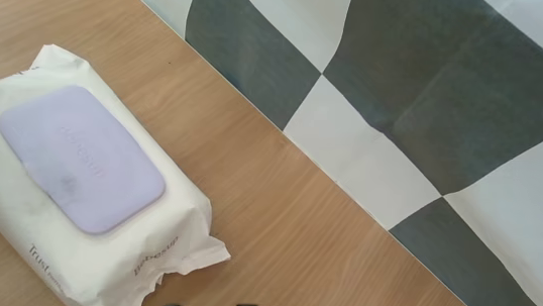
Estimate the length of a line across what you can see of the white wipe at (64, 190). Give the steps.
Actual size: about 12.0 cm
Opposite edges: (9, 240), (139, 125)
Apparent size = sqrt((139 - 9)^2 + (240 - 125)^2) = 174 px
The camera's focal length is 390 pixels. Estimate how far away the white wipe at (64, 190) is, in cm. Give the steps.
Depth = focal length * actual size / apparent size = 390 * 12.0 / 174 = 26.9 cm
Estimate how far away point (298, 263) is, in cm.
37.0
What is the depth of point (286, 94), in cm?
39.9
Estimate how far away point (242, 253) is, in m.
0.357
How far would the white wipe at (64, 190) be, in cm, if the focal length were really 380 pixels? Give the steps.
Depth = focal length * actual size / apparent size = 380 * 12.0 / 174 = 26.2 cm
